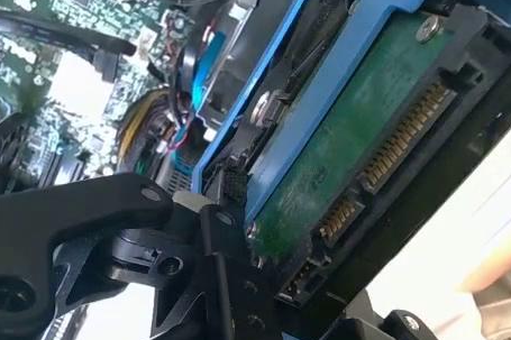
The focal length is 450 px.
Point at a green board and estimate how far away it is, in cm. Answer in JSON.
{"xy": [385, 77], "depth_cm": 9.9}
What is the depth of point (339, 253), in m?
0.101
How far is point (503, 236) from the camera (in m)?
0.481
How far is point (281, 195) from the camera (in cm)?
12.5
